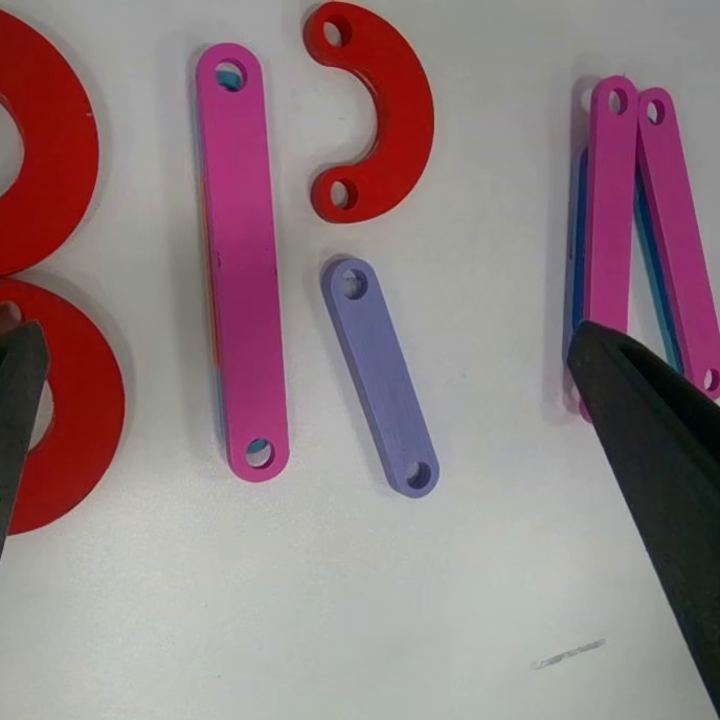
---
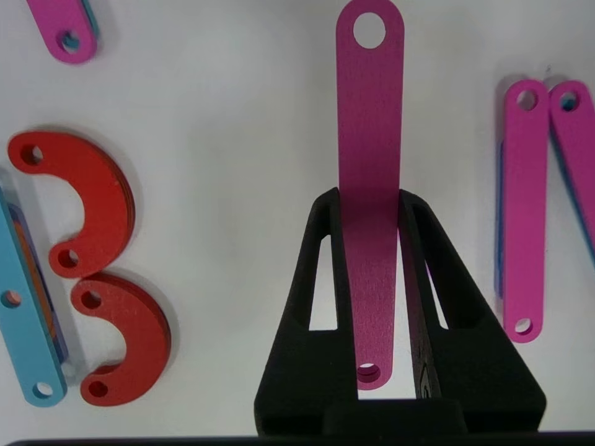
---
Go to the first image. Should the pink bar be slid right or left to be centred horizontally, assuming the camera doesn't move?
Right
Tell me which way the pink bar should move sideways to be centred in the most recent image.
Left
